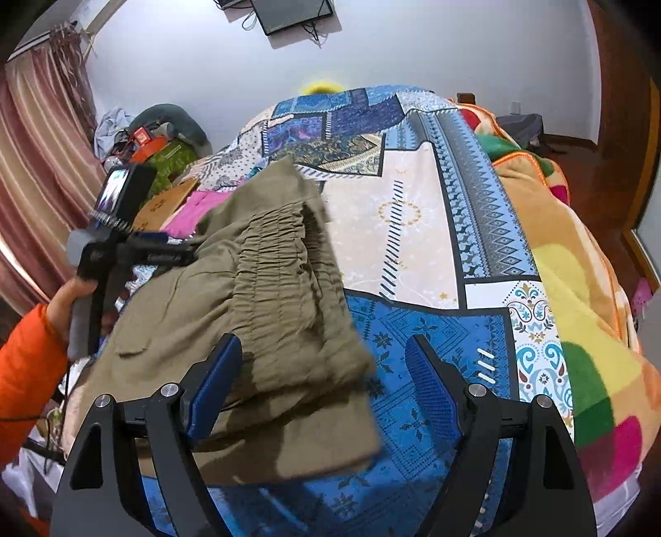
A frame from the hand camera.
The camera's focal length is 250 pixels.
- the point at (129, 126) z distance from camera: 1.22 meters
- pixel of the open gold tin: open gold tin not visible
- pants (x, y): (248, 314)
